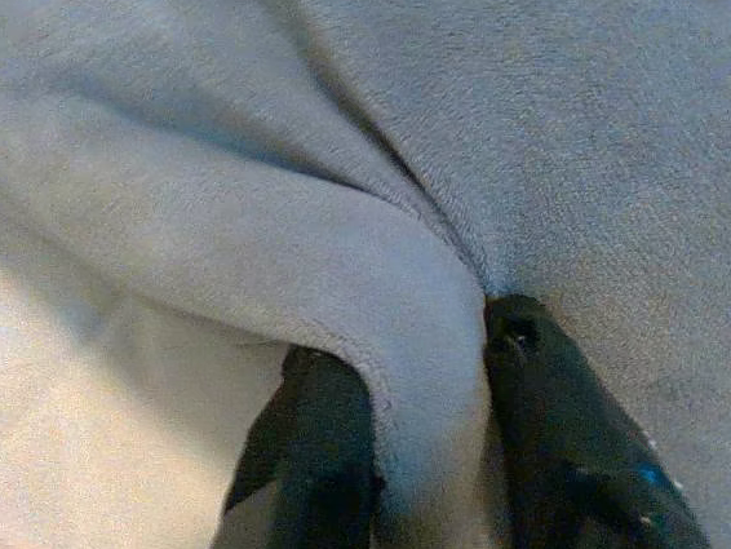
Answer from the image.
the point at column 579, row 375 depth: 6.8 cm
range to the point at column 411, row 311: 7.1 cm
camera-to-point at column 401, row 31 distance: 8.3 cm
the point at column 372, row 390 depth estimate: 6.5 cm
